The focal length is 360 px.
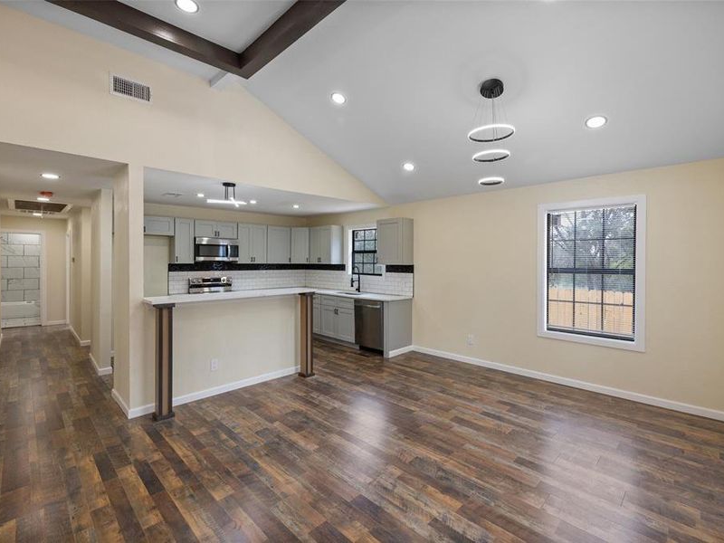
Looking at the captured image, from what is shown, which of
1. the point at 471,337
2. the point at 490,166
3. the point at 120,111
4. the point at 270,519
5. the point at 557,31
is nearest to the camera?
the point at 270,519

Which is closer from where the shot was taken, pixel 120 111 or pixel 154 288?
pixel 120 111

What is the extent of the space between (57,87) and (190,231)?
3403 millimetres

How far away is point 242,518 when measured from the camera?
6.92ft

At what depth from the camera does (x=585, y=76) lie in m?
2.90

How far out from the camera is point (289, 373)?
468cm

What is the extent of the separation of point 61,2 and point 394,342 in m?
5.05

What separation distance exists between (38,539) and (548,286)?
5.04 meters

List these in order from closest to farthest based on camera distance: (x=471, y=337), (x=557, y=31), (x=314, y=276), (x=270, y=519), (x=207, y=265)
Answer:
(x=270, y=519), (x=557, y=31), (x=471, y=337), (x=207, y=265), (x=314, y=276)

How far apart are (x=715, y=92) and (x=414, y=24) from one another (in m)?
2.36

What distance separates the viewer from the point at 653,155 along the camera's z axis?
3.61 m

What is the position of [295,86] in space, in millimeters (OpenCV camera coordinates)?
(-703, -1947, 3828)

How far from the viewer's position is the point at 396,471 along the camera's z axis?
2.58 m

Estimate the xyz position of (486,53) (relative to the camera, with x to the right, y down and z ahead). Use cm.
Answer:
(97, -171, 288)

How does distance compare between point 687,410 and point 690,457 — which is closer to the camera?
point 690,457

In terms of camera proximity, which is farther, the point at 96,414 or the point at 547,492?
the point at 96,414

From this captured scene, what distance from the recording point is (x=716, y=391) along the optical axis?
3.50 metres

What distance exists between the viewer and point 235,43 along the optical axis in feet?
10.5

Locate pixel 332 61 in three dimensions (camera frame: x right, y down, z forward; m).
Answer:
(-0.27, -1.93, 3.36)

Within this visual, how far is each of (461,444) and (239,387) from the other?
8.26 ft

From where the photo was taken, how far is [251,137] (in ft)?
13.7

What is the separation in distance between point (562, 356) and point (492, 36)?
11.7 feet

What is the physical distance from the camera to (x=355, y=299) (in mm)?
6007
